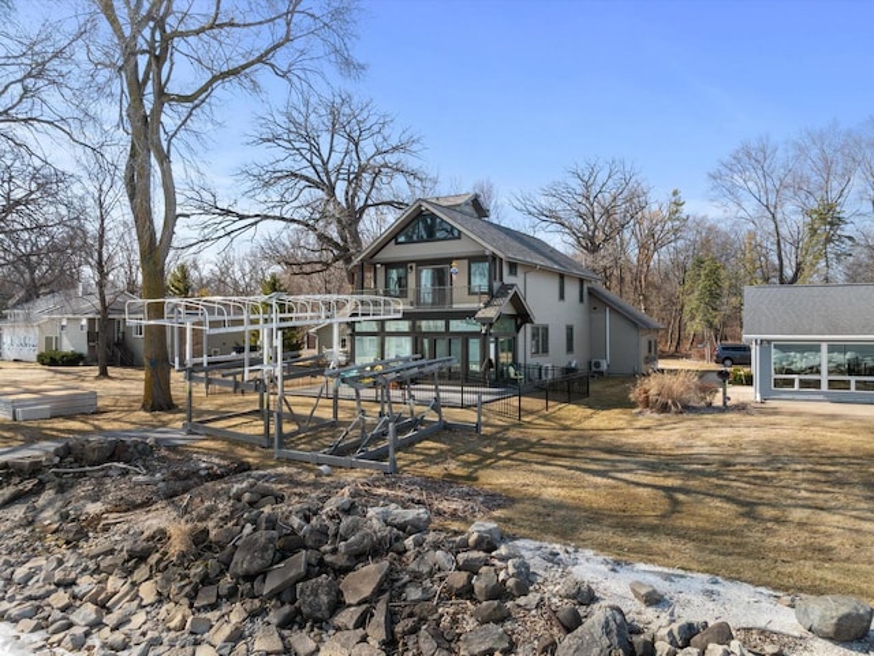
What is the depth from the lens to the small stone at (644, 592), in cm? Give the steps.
Edge pixels: (630, 583), (660, 603)
Physical size parallel to the image plane ≈ 34.0 cm
Apparent size = sqrt((660 - 630)^2 + (603 - 583)^2) = 36 px
Focal length ≈ 540 px
Distance from the camera = focal length * physical size / apparent size = 540 * 34.0 / 36 = 510.0 cm
